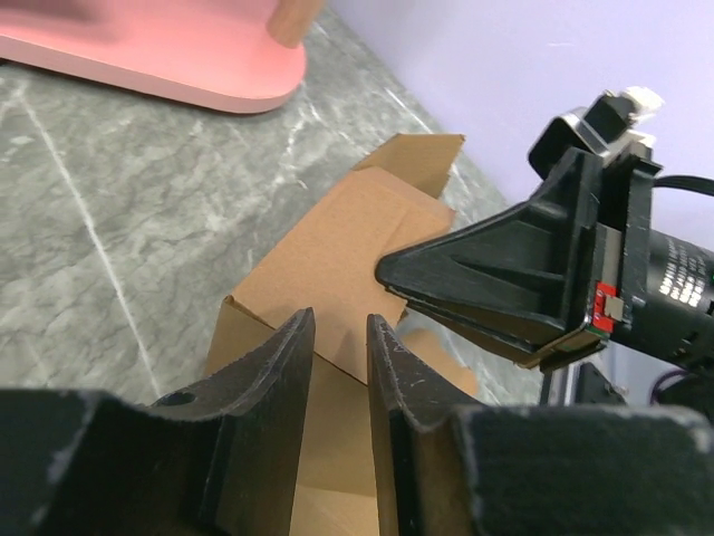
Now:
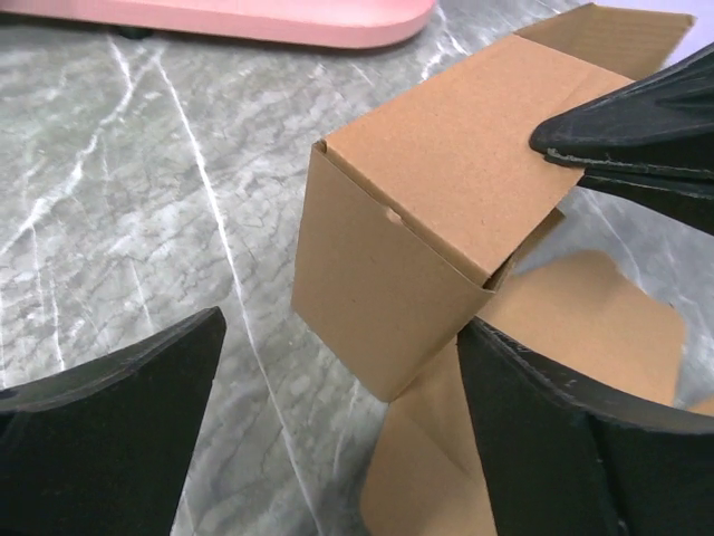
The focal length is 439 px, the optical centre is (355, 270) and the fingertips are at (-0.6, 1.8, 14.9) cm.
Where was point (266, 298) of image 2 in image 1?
[172, 362]
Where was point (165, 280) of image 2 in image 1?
[68, 353]
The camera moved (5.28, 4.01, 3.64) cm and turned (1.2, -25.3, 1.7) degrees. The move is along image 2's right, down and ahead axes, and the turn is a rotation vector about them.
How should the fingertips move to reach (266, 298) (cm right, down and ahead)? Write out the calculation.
Same point in image 1: (172, 362)
Lens distortion: small
Corrected for the turn = (172, 362) rotated by (-1.2, 25.3, -1.7) degrees = (378, 367)
Disparity in x = 378 - 266 = 112 px
Pixels from centre = 378 - 355 = 23 px
Depth = (focal length * move right - pixels from centre * move ahead) / disparity = (439 * 5.28 - 23 * 3.64) / 112 = (2317.92 - 83.72) / 112 = 2234.2 / 112 = 19.9 cm
Right of the camera = (x - centre x) * depth / focal length = (266 - 355) * 19.9 / 439 = -4.0 cm
Down from the camera = (y - centre y) * depth / focal length = (298 - 270) * 19.9 / 439 = 1.3 cm
Offset = (right, down, depth) - fingertips = (-4.0, 1.3, 19.9) - (-0.6, 1.8, 14.9) = (-3.4, -0.5, 5.0) cm
Would the fingertips close on that exact spot? no
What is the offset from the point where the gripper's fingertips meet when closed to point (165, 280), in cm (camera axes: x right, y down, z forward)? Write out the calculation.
Same point in image 1: (68, 353)
Lens distortion: small
Corrected for the turn = (68, 353) rotated by (-1.2, 25.3, -1.7) degrees = (296, 354)
Disparity in x = 296 - 165 = 131 px
Pixels from centre = 296 - 355 = -59 px
Depth = (focal length * move right - pixels from centre * move ahead) / disparity = (439 * 5.28 - (-59) * 3.64) / 131 = (2317.92 - (-214.76)) / 131 = 2532.68 / 131 = 19.3 cm
Right of the camera = (x - centre x) * depth / focal length = (165 - 355) * 19.3 / 439 = -8.4 cm
Down from the camera = (y - centre y) * depth / focal length = (280 - 270) * 19.3 / 439 = 0.4 cm
Offset = (right, down, depth) - fingertips = (-8.4, 0.4, 19.3) - (-0.6, 1.8, 14.9) = (-7.8, -1.4, 4.4) cm
Would the fingertips close on that exact spot? no
